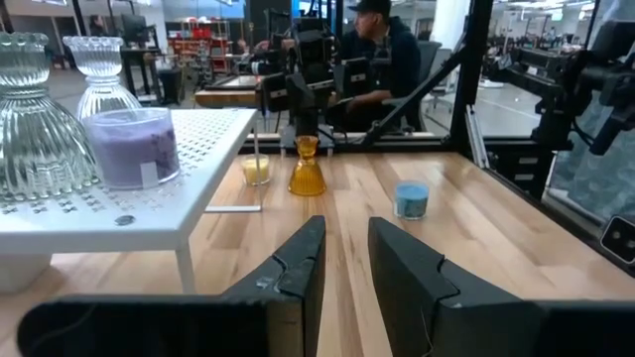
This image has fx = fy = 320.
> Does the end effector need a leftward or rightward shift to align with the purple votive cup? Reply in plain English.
Left, judging by the image.
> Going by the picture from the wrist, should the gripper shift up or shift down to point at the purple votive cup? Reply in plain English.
Shift up, then it points at the purple votive cup.
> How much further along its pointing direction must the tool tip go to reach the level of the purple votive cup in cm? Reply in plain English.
The purple votive cup: 9.4 cm.
